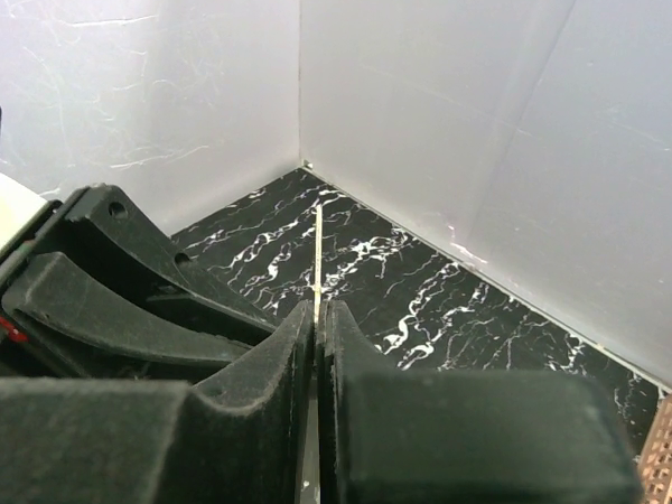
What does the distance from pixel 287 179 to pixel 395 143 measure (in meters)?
0.236

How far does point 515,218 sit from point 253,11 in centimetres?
51.0

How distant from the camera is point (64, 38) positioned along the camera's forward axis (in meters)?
0.509

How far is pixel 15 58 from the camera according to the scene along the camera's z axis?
0.485 meters

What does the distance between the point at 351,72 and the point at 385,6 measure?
12.3 centimetres

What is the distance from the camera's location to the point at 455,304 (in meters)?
0.673

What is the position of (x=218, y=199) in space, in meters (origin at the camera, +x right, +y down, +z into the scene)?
(-0.213, -0.095, 0.806)

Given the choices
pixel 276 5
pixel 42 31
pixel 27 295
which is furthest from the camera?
pixel 276 5

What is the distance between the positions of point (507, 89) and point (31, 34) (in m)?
0.571

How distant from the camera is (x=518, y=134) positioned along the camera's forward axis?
60.3 centimetres

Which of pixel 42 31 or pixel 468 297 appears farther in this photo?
pixel 468 297

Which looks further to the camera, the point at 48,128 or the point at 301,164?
the point at 301,164

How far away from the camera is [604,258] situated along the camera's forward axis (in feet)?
1.957

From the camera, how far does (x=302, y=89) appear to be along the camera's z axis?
2.742 feet

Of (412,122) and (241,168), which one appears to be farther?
(241,168)

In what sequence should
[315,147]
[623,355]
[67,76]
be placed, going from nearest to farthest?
[67,76], [623,355], [315,147]

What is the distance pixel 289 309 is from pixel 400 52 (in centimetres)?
42.1

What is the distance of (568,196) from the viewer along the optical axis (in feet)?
1.945

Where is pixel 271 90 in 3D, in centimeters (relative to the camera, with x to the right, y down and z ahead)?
(-11.4, -28.8, 78.7)

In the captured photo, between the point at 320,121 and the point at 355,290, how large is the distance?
354 mm

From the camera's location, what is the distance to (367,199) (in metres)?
0.836

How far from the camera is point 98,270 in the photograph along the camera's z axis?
6.86 inches

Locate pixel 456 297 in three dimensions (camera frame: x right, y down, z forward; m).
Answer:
(0.187, 0.071, 0.682)
